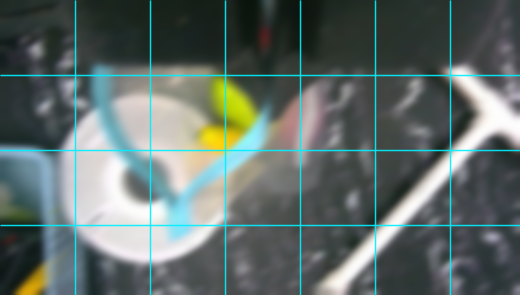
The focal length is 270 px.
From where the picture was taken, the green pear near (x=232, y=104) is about 10 inches away.
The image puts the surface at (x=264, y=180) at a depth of 15 inches.
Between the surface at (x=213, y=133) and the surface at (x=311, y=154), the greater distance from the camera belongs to the surface at (x=311, y=154).
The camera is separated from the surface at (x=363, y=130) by 15 inches.
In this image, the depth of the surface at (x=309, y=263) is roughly 16 inches.
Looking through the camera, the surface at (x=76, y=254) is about 13 inches away.
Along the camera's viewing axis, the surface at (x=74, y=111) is 14 inches out.
